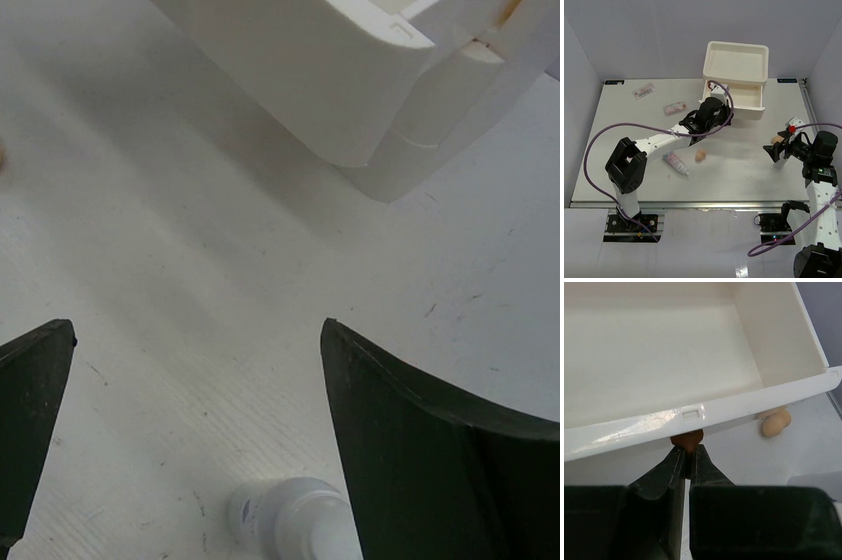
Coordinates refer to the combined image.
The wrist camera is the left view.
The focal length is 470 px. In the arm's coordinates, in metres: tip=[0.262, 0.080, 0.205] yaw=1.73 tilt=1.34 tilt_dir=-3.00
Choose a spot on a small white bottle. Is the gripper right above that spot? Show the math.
Small white bottle: pixel (299, 525)
Going straight down, the gripper lands at: (178, 425)
Offset right in the picture ≈ 0.042 m
Offset up in the picture ≈ -0.056 m
Picture right, in the arm's axes = (cos(yaw), sin(yaw)) = (cos(1.73), sin(1.73)) = (-0.159, 0.987)
Picture up, in the arm's axes = (-sin(yaw), cos(yaw)) = (-0.987, -0.159)
Move = offset right × picture right + offset up × picture up = 0.042 × (-0.159, 0.987) + (-0.056) × (-0.987, -0.159) = (0.049, 0.050) m
Goal = tip + move = (0.262, 0.080) + (0.049, 0.050) = (0.311, 0.130) m
Length of the move = √(0.049² + 0.050²) = 0.070 m
Lined up (within 0.02 m)? 0.070 ≥ 0.02, so no
